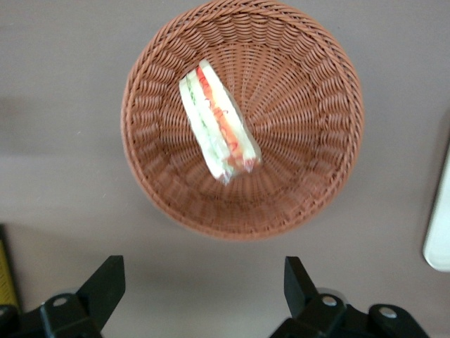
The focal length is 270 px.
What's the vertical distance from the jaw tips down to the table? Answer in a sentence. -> The tips are 0.244 m up.
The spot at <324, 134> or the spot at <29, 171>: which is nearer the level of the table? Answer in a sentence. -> It's the spot at <29, 171>.
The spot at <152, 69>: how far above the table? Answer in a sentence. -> It's 0.047 m up.
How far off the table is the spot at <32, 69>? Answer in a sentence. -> It's 0.000 m up.
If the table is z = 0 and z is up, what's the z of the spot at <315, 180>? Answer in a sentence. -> It's 0.036 m up.
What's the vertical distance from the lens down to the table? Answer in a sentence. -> The camera is at 0.385 m.
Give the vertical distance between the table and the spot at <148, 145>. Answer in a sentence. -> It's 0.031 m up.
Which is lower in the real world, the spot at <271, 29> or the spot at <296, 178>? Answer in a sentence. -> It's the spot at <296, 178>.
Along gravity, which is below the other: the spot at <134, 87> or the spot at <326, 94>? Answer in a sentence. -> It's the spot at <326, 94>.
